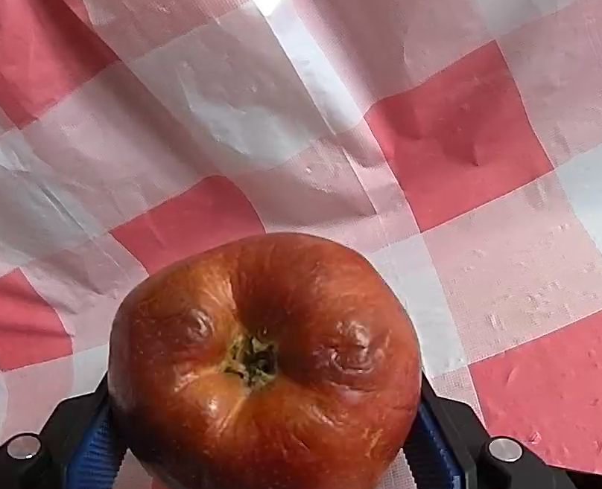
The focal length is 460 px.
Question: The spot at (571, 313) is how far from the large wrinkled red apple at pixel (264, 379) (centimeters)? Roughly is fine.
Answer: 10 cm

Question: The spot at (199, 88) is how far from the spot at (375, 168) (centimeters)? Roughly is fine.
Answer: 7 cm

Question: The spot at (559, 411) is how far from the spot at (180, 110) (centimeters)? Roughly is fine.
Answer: 14 cm

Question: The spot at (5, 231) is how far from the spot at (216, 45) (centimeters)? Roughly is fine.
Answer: 12 cm

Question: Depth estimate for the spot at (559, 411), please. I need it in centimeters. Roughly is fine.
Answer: 10 cm

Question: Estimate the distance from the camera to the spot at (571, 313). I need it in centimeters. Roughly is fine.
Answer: 12 cm

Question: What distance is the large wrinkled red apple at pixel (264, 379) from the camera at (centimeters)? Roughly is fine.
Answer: 8 cm

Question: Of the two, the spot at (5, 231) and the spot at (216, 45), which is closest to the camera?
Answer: the spot at (216, 45)

